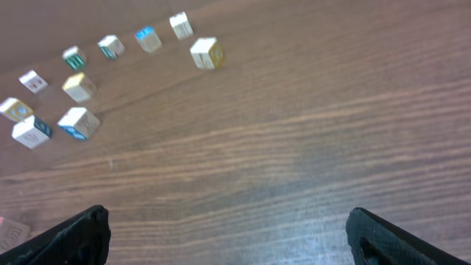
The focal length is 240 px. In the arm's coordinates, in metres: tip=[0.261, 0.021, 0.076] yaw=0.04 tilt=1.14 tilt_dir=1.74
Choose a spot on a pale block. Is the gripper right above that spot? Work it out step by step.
Pale block: at (79, 122)
Spot straight below the gripper: (270, 263)
Offset right in the picture ≈ -0.229 m
Offset up in the picture ≈ 0.169 m
Picture right, in the arm's axes = (cos(yaw), sin(yaw)) = (cos(0.04), sin(0.04)) = (0.999, 0.040)
Picture up, in the arm's axes = (-sin(yaw), cos(yaw)) = (-0.040, 0.999)
Move = offset right × picture right + offset up × picture up = -0.229 × (0.999, 0.040) + 0.169 × (-0.040, 0.999) = (-0.236, 0.160) m
Goal = tip + move = (0.261, 0.021) + (-0.236, 0.160) = (0.025, 0.181) m
Distance to move = √((-0.236)² + 0.160²) = 0.285 m
Lined up (within 0.02 m)? 0.285 ≥ 0.02, so no
